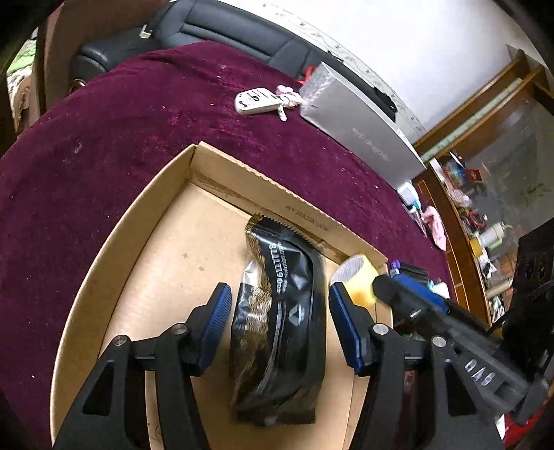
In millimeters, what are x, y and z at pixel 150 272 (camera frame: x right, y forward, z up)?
(-73, 105, -22)

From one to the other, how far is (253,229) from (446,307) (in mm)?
168

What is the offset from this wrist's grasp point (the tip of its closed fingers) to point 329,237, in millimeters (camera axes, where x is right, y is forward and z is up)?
(44, 42, 32)

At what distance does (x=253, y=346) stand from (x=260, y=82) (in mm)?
389

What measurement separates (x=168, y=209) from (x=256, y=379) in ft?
0.38

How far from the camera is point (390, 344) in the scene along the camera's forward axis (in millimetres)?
62

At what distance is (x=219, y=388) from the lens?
0.09m

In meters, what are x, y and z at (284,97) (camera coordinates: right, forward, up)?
(0.012, 0.295, 0.222)

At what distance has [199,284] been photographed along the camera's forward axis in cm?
12.0

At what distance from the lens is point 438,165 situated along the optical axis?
1.07m

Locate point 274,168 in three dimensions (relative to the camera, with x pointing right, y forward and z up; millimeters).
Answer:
(-4, 217, 70)

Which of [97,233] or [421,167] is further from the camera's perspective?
[421,167]

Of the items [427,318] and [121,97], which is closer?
[427,318]

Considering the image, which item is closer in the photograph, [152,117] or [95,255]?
[95,255]

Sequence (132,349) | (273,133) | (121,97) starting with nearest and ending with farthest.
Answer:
(132,349) → (121,97) → (273,133)

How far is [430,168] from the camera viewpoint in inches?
44.65

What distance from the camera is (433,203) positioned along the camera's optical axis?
3.447ft

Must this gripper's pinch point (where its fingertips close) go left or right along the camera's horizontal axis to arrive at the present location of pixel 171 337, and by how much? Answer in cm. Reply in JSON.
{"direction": "left", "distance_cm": 4.0}

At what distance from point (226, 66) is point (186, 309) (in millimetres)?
356

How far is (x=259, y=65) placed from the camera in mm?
355

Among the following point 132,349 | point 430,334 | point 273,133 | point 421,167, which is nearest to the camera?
point 132,349

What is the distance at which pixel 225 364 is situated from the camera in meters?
0.10

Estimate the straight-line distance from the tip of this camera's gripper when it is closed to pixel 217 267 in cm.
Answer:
4.0

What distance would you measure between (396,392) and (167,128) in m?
0.23

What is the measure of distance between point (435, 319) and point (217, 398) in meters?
0.13

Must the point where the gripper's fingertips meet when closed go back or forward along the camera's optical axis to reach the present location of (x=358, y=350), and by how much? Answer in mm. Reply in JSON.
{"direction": "back", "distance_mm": 63}

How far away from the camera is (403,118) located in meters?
1.34
